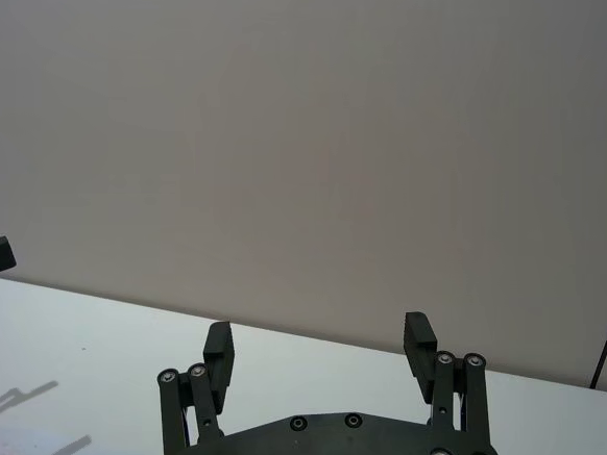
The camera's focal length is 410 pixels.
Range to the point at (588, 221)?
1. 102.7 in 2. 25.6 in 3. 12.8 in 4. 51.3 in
3
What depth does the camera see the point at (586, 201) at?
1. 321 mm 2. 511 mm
1
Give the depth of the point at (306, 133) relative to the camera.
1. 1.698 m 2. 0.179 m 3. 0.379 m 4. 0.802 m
3
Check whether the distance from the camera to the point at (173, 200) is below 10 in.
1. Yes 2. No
2
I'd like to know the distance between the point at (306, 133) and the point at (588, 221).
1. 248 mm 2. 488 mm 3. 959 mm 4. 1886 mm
1
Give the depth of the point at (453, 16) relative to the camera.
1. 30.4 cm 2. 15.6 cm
1
